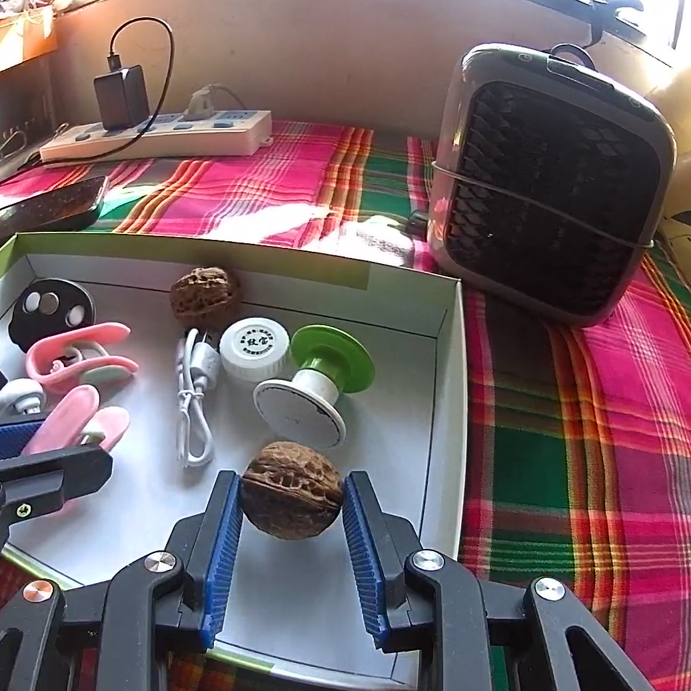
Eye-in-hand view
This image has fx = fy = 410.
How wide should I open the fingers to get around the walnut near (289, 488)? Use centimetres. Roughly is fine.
Around 3 cm across.

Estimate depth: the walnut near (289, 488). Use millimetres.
It's about 110 mm away.

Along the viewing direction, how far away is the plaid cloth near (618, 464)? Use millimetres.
Estimated at 140 mm.

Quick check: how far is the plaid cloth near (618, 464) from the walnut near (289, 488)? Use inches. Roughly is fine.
I'd say 6 in.

